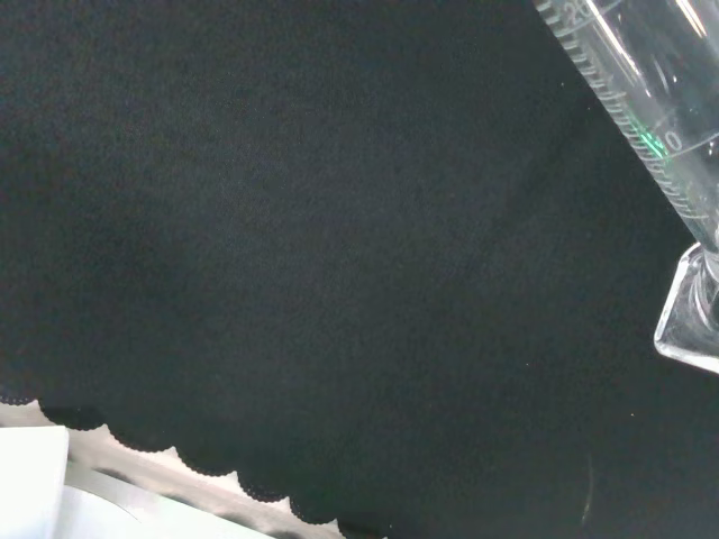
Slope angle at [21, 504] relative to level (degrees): 27
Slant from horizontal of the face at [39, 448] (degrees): 43
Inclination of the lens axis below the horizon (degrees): 65
